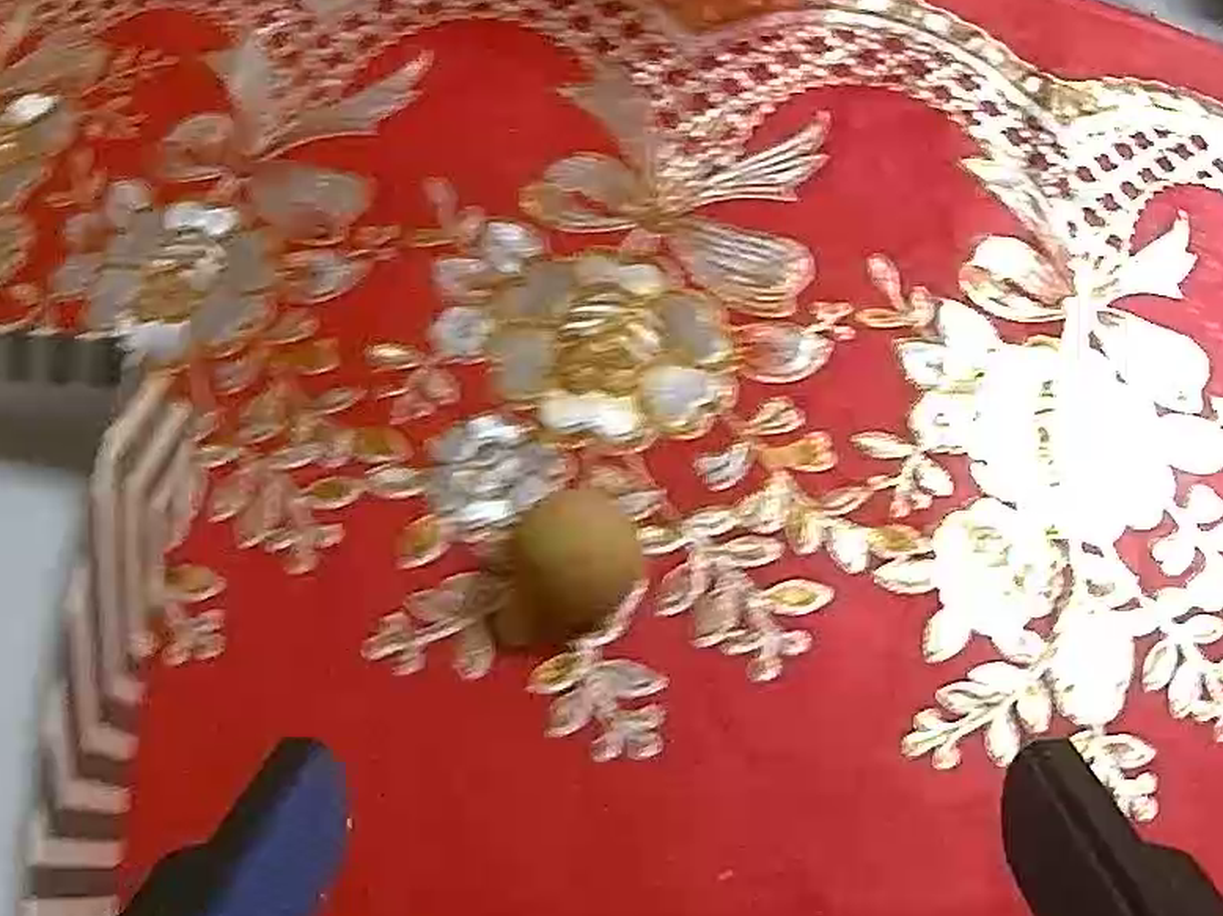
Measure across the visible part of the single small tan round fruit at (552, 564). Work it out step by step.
True size ≈ 2.6 cm
Edge pixels: (503, 564), (643, 564)
Size in the image = 643 - 503 = 140 px
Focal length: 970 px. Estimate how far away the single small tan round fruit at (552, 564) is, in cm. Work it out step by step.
Distance from the camera = focal length × true size / size in the image = 970 × 2.6 / 140 = 18.0 cm
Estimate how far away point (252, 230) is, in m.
0.215
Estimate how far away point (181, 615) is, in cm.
18.0
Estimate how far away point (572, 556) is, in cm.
17.2
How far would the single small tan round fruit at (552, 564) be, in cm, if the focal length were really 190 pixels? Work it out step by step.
Distance from the camera = focal length × true size / size in the image = 190 × 2.6 / 140 = 3.5 cm
